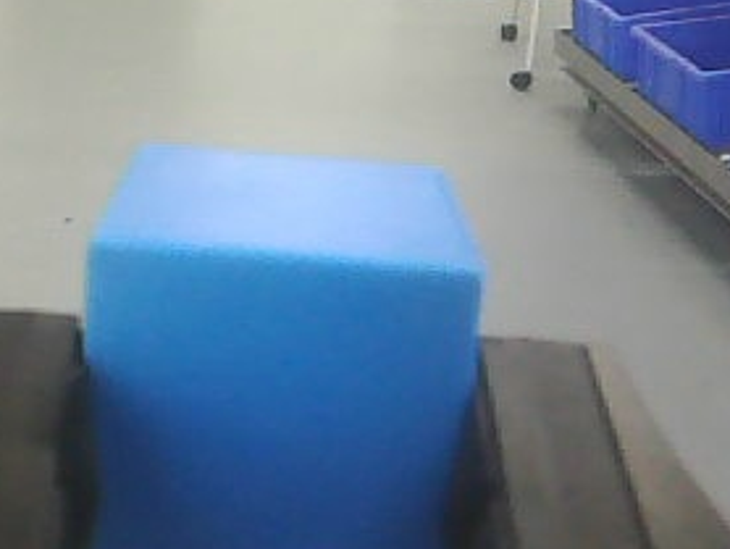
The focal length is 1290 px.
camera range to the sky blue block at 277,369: 0.11 m.
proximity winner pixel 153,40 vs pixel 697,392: Pixel 697,392.
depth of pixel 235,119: 3.09 m.
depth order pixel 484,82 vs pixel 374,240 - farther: Pixel 484,82.
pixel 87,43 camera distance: 3.49 m.
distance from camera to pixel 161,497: 0.11 m.
